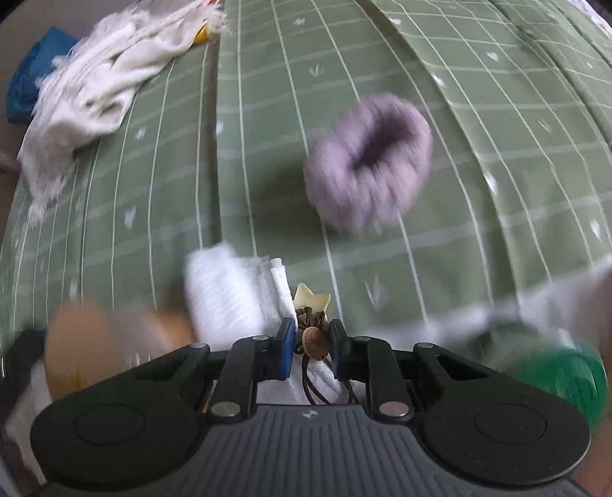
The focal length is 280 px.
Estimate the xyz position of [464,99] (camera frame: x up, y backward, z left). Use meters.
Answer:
(0.132, -0.186, -0.128)

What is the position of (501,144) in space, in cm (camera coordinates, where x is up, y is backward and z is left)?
(8.8, -17.2, -14.8)

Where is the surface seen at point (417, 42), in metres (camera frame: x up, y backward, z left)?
(0.214, -0.207, -0.106)

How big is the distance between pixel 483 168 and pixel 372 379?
17.8cm

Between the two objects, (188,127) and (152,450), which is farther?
(188,127)

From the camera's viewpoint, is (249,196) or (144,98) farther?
(144,98)

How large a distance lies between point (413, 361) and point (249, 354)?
0.052 metres

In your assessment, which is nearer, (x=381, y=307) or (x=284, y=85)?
(x=381, y=307)

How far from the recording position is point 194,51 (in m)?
0.268

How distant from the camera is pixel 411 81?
7.71 inches

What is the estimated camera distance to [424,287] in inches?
6.44

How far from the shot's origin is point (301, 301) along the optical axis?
5.42 inches

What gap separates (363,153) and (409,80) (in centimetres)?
11.8

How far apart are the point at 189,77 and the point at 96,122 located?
0.117 metres

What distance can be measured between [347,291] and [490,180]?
130 millimetres

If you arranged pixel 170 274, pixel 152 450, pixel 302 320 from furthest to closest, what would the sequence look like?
pixel 170 274 → pixel 302 320 → pixel 152 450

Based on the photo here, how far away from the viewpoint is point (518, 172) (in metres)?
0.165

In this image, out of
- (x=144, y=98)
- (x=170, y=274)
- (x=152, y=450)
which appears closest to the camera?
(x=152, y=450)

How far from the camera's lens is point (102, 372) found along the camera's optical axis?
8.8cm

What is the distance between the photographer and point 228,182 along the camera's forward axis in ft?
0.674

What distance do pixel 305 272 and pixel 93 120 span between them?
0.258 m

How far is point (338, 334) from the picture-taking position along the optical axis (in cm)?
10.8

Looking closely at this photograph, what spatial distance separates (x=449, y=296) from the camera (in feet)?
0.522
